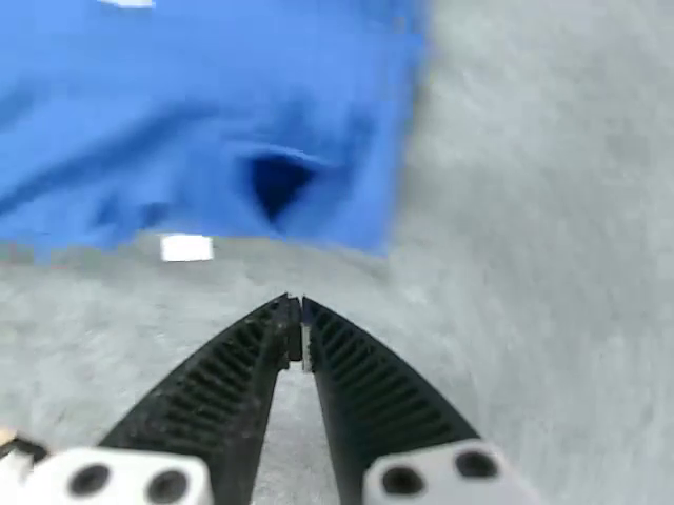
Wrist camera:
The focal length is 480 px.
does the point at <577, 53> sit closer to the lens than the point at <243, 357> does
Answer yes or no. No.
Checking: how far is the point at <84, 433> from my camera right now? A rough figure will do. Looks like 23 cm.
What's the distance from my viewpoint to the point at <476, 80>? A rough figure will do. 21 cm.
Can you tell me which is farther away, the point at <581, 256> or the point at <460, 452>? That's the point at <581, 256>.
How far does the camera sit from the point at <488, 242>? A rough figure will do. Maybe 23 cm.
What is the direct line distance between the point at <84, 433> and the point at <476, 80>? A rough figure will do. That's roughly 24 cm.
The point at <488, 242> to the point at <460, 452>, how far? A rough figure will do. Around 17 cm.
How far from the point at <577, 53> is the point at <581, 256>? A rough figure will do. About 10 cm apart.
